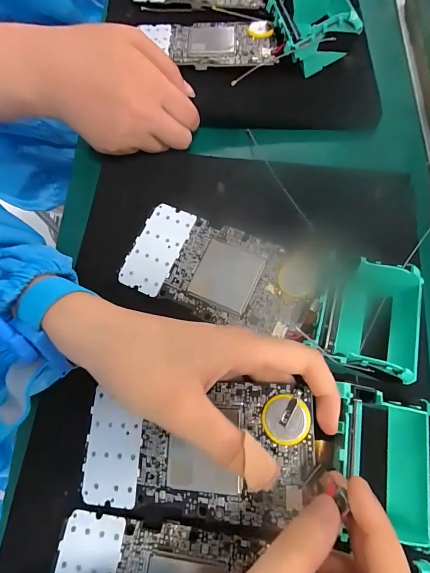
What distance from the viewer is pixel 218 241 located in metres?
0.234

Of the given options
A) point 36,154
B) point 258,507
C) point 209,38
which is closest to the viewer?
point 258,507

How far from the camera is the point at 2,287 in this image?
0.175m

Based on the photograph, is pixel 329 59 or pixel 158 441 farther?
pixel 329 59

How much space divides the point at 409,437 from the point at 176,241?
0.631 ft

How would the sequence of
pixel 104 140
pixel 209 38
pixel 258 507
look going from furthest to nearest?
pixel 209 38 → pixel 104 140 → pixel 258 507

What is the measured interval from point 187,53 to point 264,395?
0.934 ft

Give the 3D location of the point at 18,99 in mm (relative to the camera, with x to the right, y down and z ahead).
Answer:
(-141, -135, 243)

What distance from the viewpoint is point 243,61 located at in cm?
28.3

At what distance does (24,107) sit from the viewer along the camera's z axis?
0.245 metres

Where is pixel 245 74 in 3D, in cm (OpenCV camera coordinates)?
(2.6, -18.1, 28.2)

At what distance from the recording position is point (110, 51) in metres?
0.216

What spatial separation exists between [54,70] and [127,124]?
5.7 cm

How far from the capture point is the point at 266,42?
0.290 metres

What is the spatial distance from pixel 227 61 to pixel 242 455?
0.298 m

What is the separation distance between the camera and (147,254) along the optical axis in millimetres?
242

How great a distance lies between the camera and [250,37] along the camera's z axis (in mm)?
299

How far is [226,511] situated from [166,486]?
0.112ft

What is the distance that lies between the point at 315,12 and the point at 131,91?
0.684 ft

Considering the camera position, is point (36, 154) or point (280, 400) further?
point (36, 154)

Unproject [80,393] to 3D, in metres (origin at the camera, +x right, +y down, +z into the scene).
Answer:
(-0.105, 0.083, 0.273)

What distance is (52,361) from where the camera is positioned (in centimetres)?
18.0

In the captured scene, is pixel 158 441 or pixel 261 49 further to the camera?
pixel 261 49
